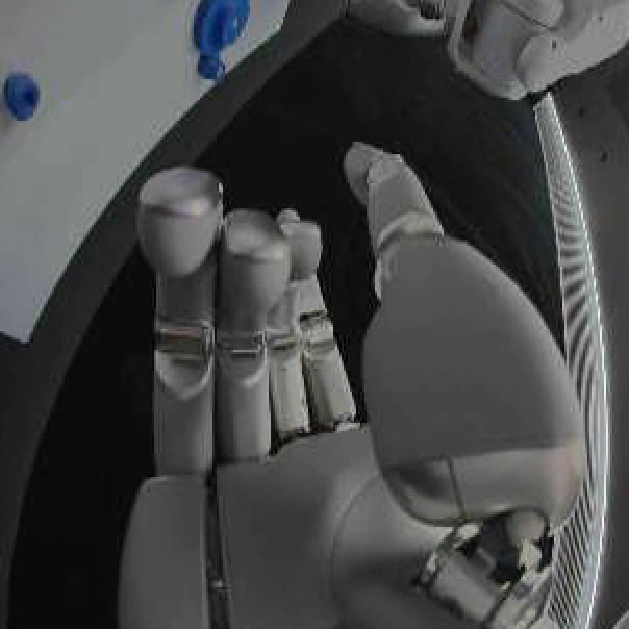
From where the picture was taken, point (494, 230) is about 41.4 in away.
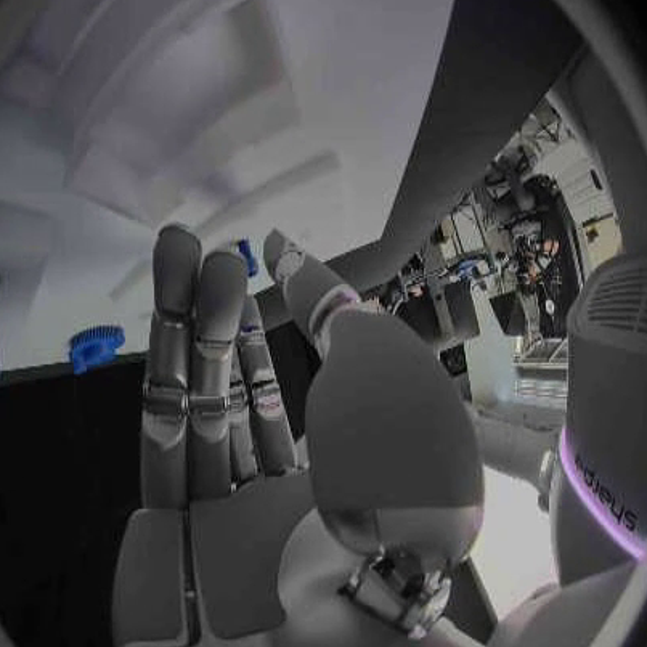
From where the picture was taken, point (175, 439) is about 2.4 in away.
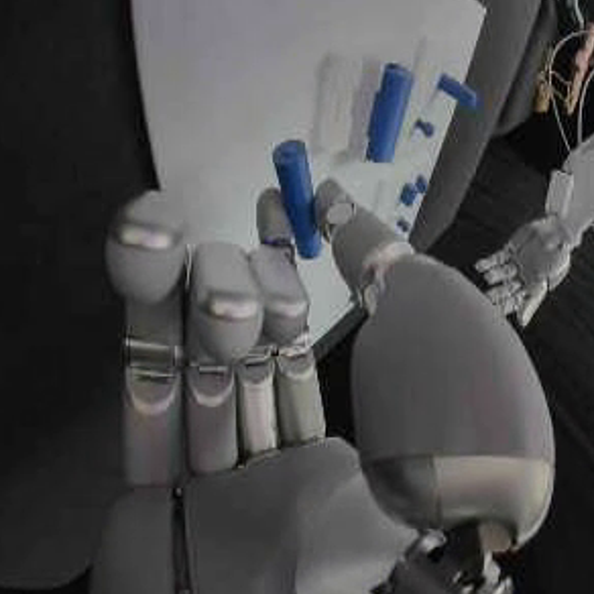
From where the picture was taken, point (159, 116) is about 4.1 in away.
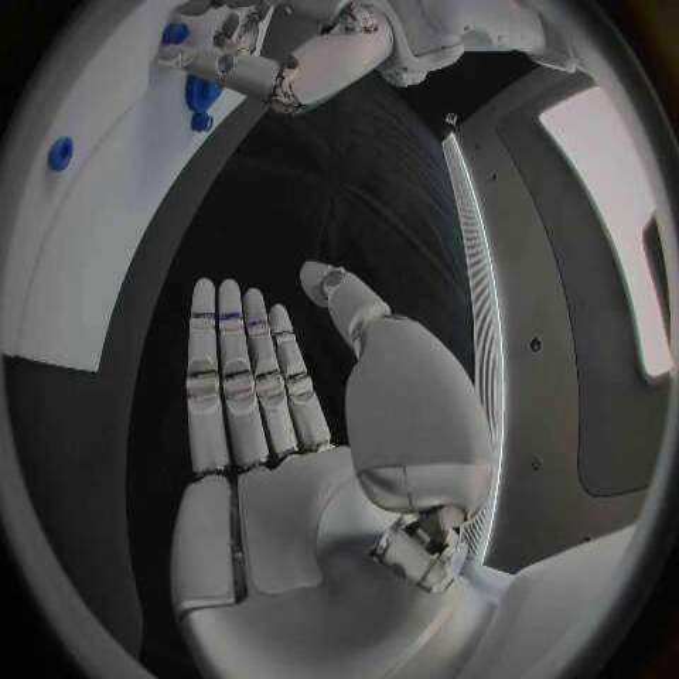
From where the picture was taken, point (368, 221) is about 34.1 in away.
